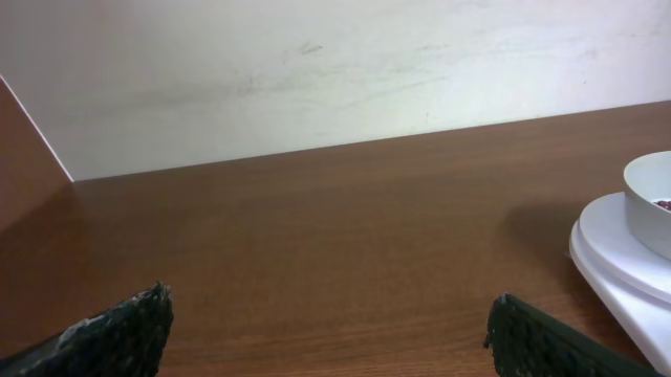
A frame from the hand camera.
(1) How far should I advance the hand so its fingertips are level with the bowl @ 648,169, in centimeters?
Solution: 20 centimeters forward.
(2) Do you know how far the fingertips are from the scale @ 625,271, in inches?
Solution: Looks like 10 inches.
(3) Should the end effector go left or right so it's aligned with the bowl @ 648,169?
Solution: Right!
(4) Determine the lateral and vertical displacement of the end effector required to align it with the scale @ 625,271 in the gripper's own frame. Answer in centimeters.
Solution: Shift 21 centimeters right and 9 centimeters down.
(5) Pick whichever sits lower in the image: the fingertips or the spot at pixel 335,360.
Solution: In the image, the spot at pixel 335,360 appears lower than the fingertips.
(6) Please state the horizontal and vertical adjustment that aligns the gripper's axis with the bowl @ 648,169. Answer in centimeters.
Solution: Shift 27 centimeters right and 4 centimeters down.
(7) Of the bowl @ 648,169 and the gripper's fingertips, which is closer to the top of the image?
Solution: The bowl @ 648,169 is nearer the top of the image than the gripper's fingertips.
